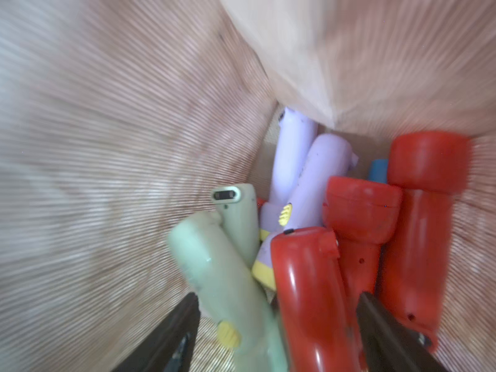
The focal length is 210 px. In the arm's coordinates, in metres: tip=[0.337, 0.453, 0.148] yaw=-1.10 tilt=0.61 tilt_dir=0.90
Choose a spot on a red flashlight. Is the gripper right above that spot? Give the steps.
Red flashlight: at (309, 290)
Where the gripper would land: (285, 295)
Error right in the picture ~ 0.012 m
Error up in the picture ~ 0.003 m
Picture right, in the arm's axes = (cos(yaw), sin(yaw)) = (cos(-1.10), sin(-1.10)) = (0.454, -0.891)
Picture up, in the arm's axes = (-sin(yaw), cos(yaw)) = (0.891, 0.454)
Move = error right * picture right + error up * picture up = 0.012 * (0.454, -0.891) + 0.003 * (0.891, 0.454) = (0.008, -0.009) m
Target = tip + move = (0.337, 0.453) + (0.008, -0.009) = (0.345, 0.444) m
Length of the move = sqrt(0.008**2 + (-0.009)**2) = 0.012 m
Lined up (within 0.02 m)? 0.012 < 0.02, so yes
